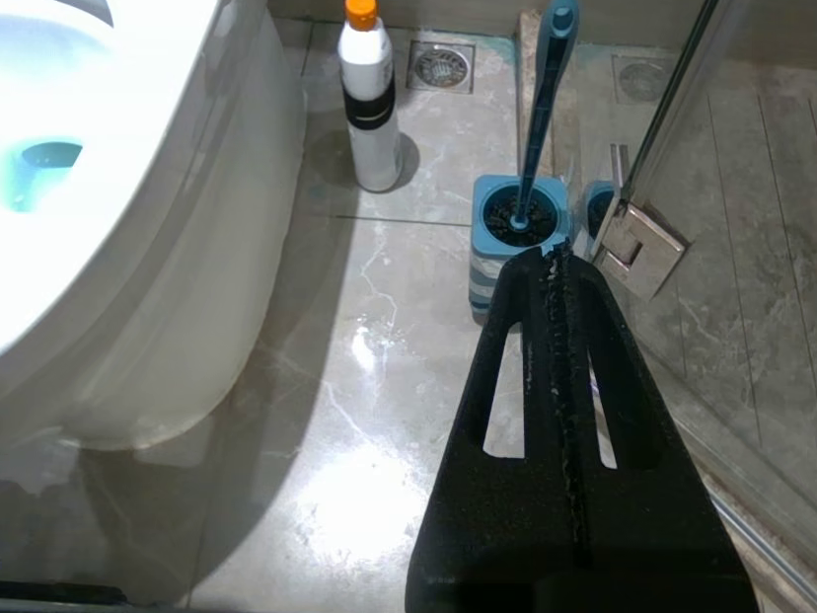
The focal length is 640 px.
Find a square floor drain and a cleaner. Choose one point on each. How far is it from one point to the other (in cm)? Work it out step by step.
Square floor drain: pixel (441, 62), depth: about 94.5 cm
Cleaner: pixel (362, 40), depth: about 64.6 cm
Offset in the image plane: about 11.0 cm
Depth offset = 94.5 - 64.6 = 29.9 cm
Total distance = sqrt(offset in the image plane^2 + depth offset^2) = sqrt(11.0^2 + 29.9^2) = 31.9 cm
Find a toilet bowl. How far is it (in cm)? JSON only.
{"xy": [77, 97], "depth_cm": 54.5}
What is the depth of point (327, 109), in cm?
88.6
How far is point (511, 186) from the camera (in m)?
0.653
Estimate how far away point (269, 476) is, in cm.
68.1
